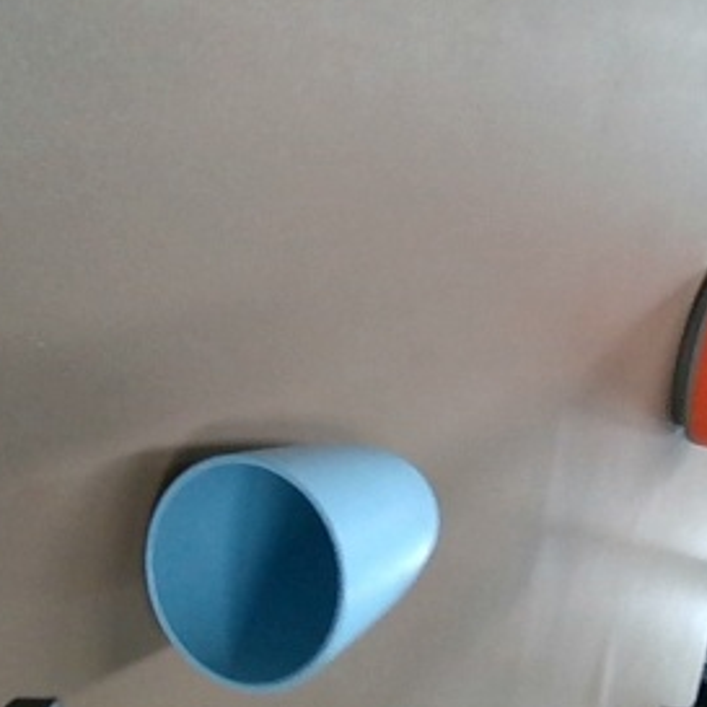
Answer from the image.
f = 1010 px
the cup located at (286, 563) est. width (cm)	10.1
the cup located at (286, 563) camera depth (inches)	14.8
